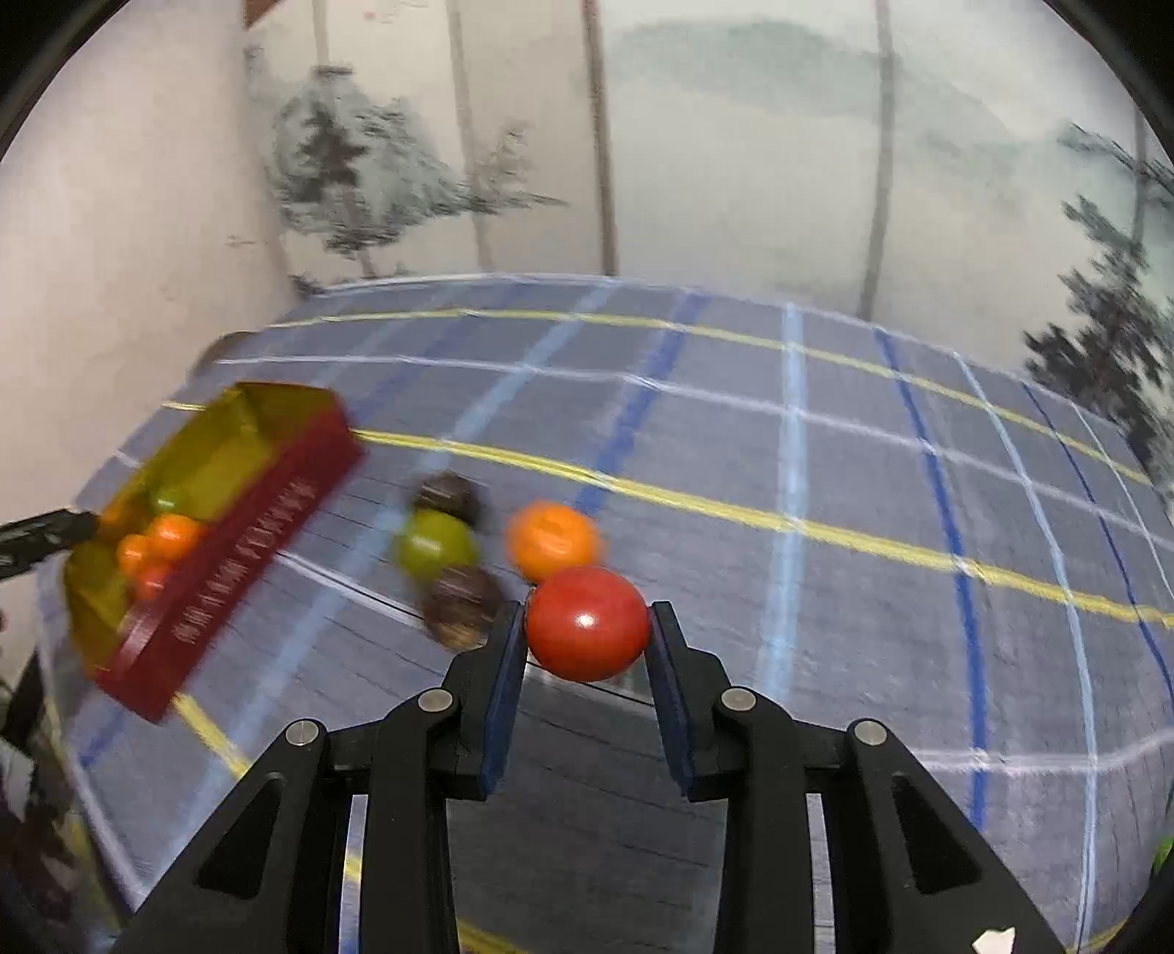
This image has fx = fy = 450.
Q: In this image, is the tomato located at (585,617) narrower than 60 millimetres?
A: Yep
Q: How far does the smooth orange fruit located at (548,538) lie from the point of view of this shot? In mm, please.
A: 185 millimetres
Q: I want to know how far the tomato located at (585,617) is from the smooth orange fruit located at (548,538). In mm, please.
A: 85 millimetres
